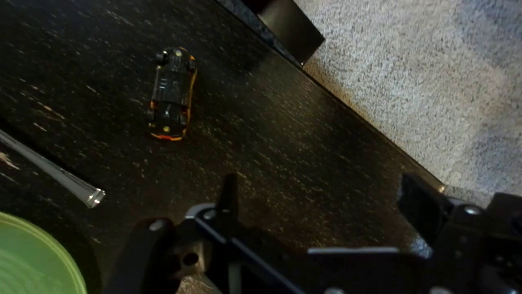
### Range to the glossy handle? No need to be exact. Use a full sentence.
The glossy handle has a depth from the camera of 24cm.

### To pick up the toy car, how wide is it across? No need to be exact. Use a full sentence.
The toy car measures 3cm across.

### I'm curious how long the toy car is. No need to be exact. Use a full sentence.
At its longest, the toy car measures roughly 7cm.

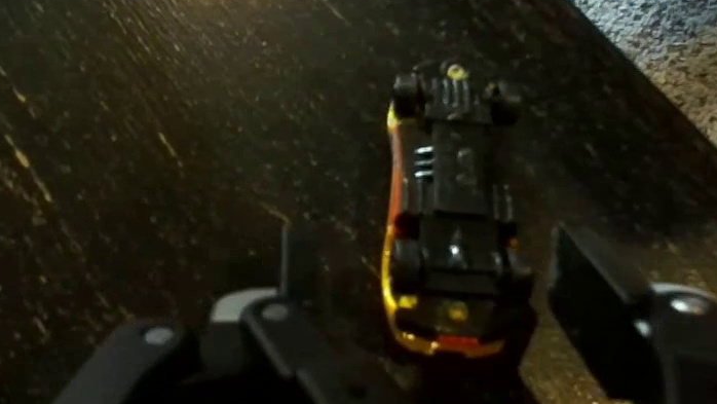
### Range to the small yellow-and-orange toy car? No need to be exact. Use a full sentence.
The small yellow-and-orange toy car has a depth from the camera of 17cm.

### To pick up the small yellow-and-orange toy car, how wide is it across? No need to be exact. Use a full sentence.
The small yellow-and-orange toy car measures 3cm across.

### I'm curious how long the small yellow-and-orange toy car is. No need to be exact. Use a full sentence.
At its longest, the small yellow-and-orange toy car measures roughly 7cm.

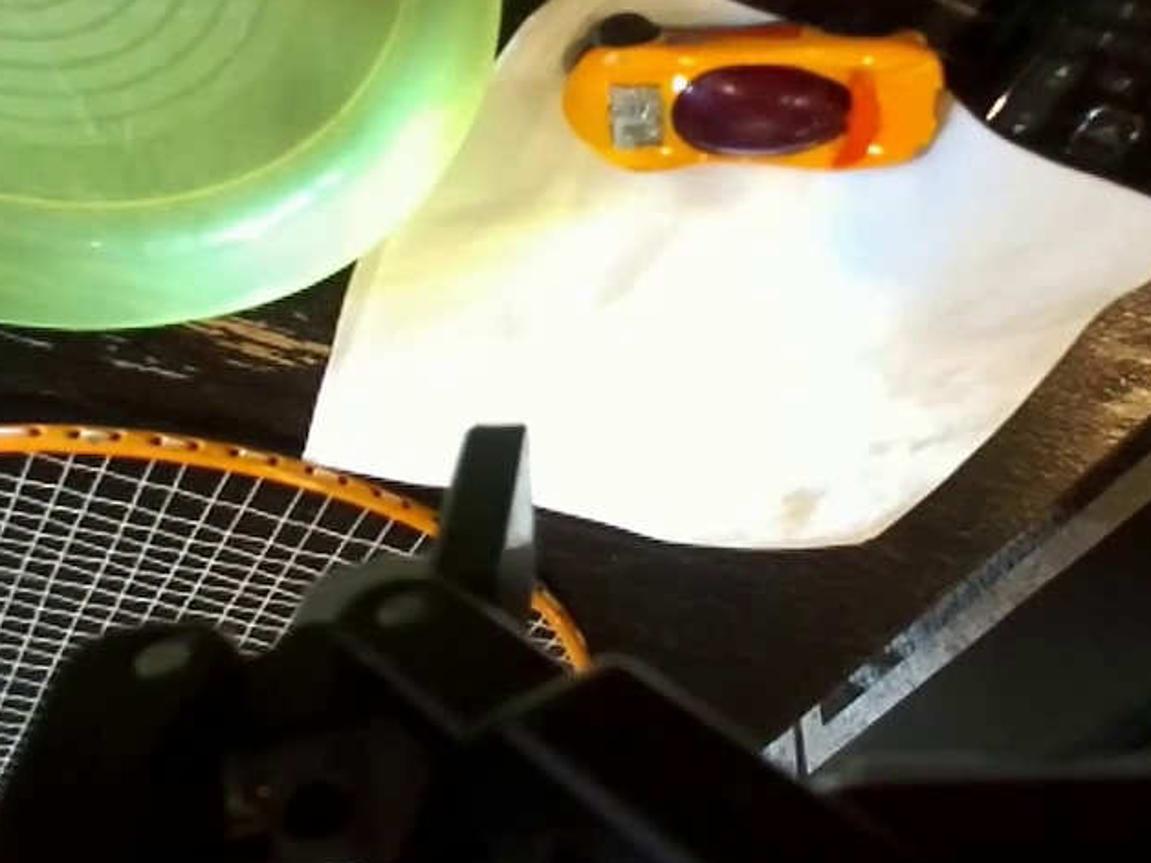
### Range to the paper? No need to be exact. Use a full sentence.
The paper has a depth from the camera of 33cm.

